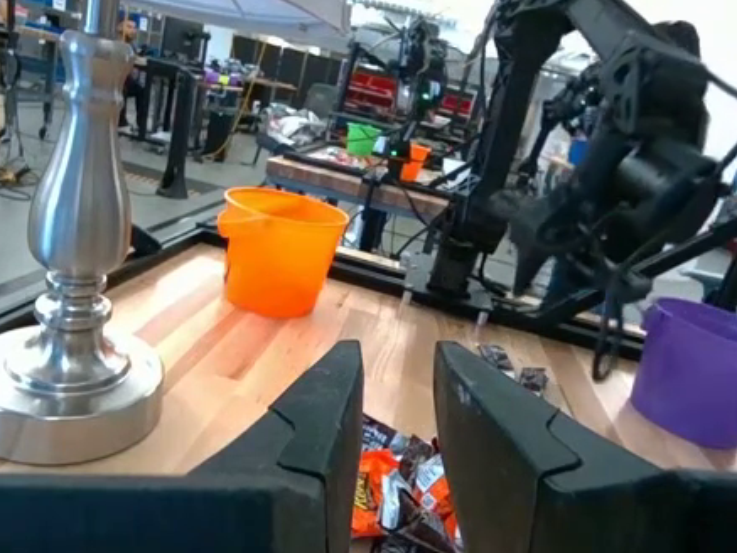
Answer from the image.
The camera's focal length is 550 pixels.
Estimate how far from the lens the point at (365, 169) is. Give it in inches.
~81.0 in
does the point at (144, 125) exceed 340 in in distance from the camera
no
Camera distance of the point at (69, 243)? Give it in inches.
~12.9 in
Depth comparison between the point at (198, 53) and the point at (86, 351): which is farther?
the point at (198, 53)
